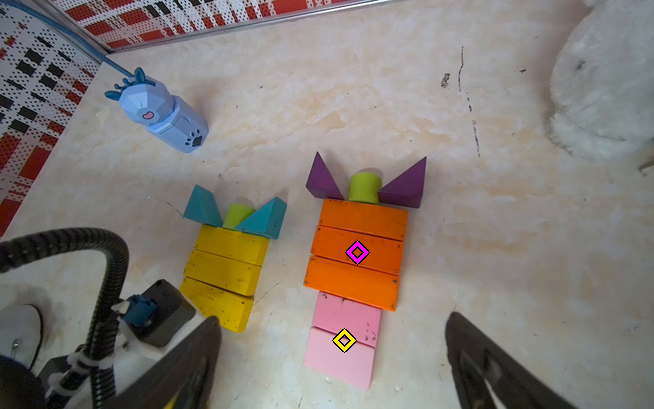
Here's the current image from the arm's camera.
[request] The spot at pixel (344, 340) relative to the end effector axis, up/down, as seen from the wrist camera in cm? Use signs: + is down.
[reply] +10.4
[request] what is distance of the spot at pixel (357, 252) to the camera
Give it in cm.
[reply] 22.4
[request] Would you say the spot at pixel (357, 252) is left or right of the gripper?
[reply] right
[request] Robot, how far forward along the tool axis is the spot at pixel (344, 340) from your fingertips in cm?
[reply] 6.7
